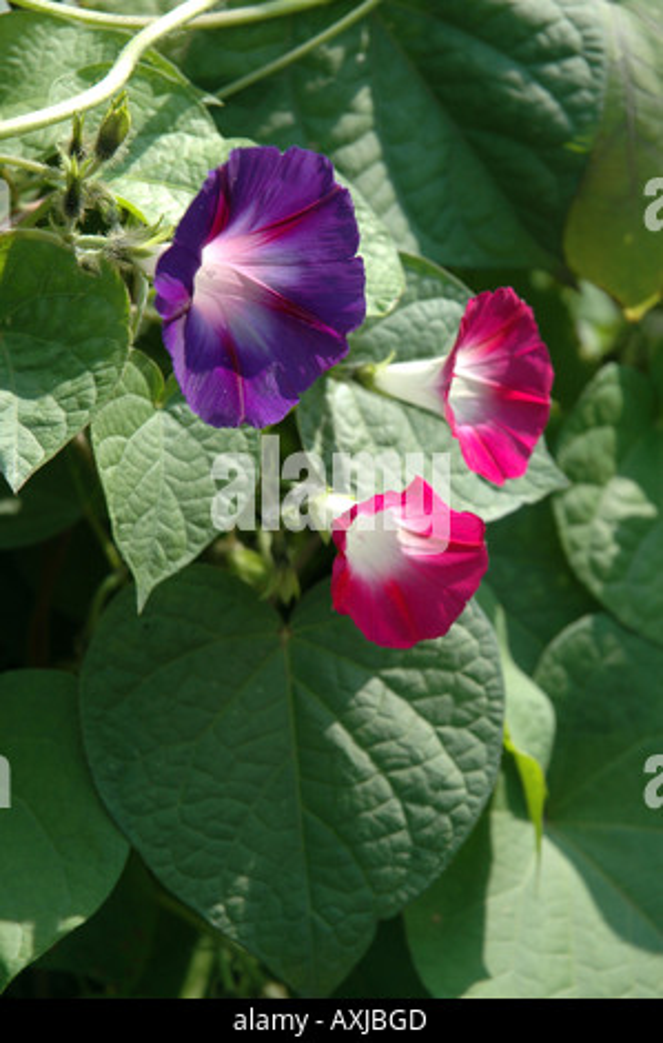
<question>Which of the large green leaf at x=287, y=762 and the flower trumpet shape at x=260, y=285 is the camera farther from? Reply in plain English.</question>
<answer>The large green leaf.</answer>
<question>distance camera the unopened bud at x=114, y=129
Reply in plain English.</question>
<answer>The unopened bud at x=114, y=129 sits about 14.9 inches away.</answer>
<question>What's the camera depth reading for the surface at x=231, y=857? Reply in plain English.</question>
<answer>Somewhere near 17.2 inches.</answer>
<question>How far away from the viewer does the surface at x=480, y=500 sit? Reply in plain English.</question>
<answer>Looks like 17.8 inches.</answer>
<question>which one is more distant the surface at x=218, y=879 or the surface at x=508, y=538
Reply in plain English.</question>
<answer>Probably the surface at x=508, y=538.</answer>
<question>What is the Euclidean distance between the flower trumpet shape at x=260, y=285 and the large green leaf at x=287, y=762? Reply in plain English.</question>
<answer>About 4.8 inches.</answer>
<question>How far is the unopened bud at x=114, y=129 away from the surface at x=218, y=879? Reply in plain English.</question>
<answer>That's roughly 6.7 inches.</answer>
